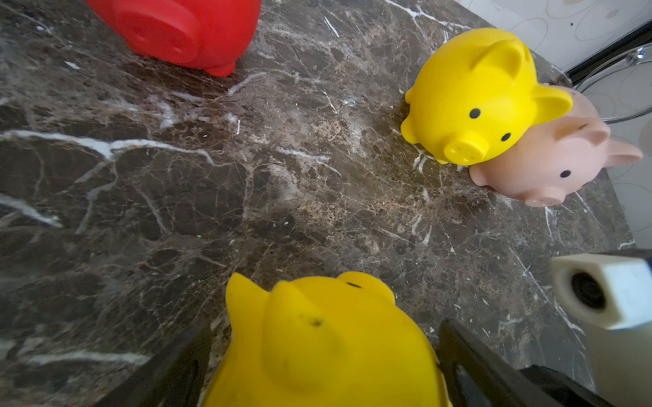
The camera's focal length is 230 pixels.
> I'm teleoperating. How do I nudge the gripper in its own frame to get to the pig near [476, 98]?
Options: 5 inches left, 3 inches down and 5 inches forward | 5 inches right, 3 inches up and 5 inches forward | 5 inches left, 3 inches up and 5 inches forward | 5 inches right, 3 inches down and 5 inches forward
5 inches right, 3 inches up and 5 inches forward
> What move do the gripper fingers need, in their own frame, to reach the red piggy bank near [193, 33]?
Options: 3 inches right, 4 inches up and 3 inches forward | 3 inches right, 4 inches down and 3 inches forward | 3 inches left, 4 inches down and 3 inches forward | 3 inches left, 4 inches up and 3 inches forward
3 inches left, 4 inches up and 3 inches forward
> Is the pale pink piggy bank near [564, 149] on the gripper's right or left side?
Options: left | right
right
> If the gripper moves 13 inches in the direction it points, is it still short of the pale pink piggy bank near [564, 149], or not?
Options: Yes | No
No
> Operator here: in the gripper camera, should I jog up or down to aim at the pale pink piggy bank near [564, 149]?
Options: down | up
up
